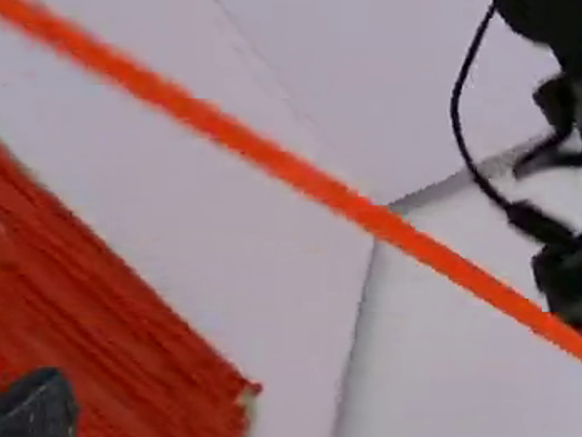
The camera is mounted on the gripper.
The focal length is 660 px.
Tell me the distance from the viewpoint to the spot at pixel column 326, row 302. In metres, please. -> 0.788 metres
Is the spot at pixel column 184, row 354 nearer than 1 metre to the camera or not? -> Yes
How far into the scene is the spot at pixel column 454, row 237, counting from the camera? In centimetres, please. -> 85.5 centimetres
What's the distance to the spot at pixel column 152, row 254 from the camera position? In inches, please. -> 23.5 inches
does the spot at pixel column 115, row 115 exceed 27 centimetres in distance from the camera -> Yes
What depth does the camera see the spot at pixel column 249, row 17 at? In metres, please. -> 0.826 metres
